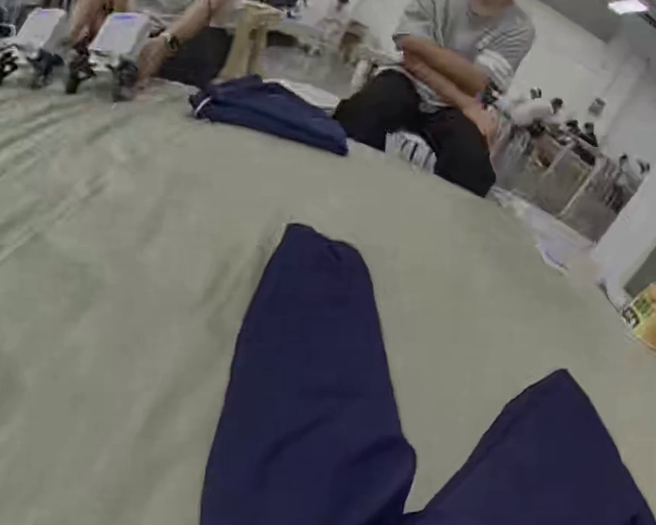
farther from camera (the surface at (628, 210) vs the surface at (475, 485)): The surface at (628, 210)
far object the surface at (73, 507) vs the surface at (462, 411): The surface at (462, 411)
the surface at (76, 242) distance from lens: 40.3 cm
